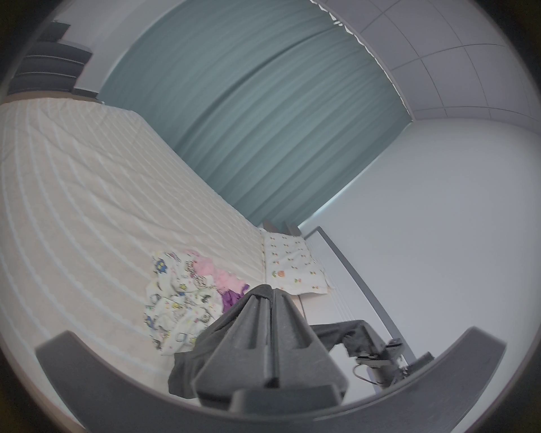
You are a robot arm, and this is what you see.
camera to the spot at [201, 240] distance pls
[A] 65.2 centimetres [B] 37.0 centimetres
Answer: [A]
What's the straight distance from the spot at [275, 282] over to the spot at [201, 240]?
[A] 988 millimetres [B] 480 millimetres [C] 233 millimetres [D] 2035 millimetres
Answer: [B]
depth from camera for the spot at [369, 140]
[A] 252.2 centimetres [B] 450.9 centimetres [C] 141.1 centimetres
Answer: [C]
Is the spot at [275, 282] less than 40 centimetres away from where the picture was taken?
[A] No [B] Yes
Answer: [A]
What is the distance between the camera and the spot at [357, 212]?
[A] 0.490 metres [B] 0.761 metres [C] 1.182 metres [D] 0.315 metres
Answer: [C]
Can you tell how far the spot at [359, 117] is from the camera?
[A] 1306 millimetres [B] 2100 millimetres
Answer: [A]
